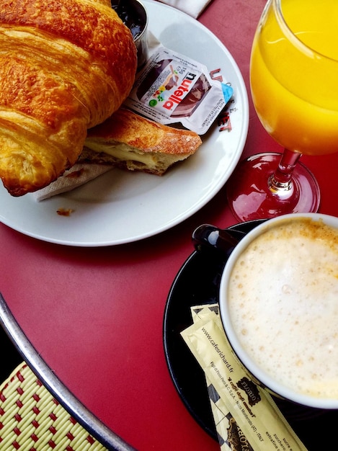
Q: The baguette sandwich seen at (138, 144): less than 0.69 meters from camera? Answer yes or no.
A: yes
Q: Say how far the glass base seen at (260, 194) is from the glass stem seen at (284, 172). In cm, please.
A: 2.5
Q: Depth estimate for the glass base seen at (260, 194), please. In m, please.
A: 0.513
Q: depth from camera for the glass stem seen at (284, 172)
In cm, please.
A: 50.0
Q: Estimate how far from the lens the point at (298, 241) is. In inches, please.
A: 15.8
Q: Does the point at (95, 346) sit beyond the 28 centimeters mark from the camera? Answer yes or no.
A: yes
